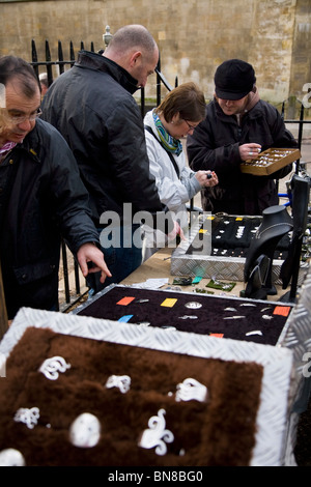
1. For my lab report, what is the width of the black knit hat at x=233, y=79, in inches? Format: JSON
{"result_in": 8.3}
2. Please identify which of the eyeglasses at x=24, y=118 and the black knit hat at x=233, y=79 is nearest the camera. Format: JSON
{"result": "eyeglasses"}
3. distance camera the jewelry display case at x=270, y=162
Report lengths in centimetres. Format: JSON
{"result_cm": 318.4}
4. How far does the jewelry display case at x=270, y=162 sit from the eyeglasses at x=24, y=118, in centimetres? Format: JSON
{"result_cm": 141.1}
